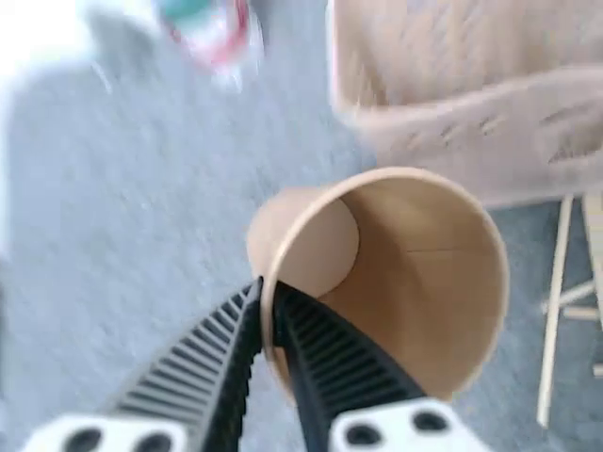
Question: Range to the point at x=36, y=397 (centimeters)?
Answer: Looks like 41.6cm.

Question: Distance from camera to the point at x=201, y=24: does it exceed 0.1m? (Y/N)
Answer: Y

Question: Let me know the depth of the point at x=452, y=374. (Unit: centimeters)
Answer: 14.8cm from the camera.

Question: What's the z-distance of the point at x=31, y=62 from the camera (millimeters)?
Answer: I'd say 446mm.

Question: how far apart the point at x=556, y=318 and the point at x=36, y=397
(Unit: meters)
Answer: It's about 0.455m.

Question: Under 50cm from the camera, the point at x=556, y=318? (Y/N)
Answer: Y

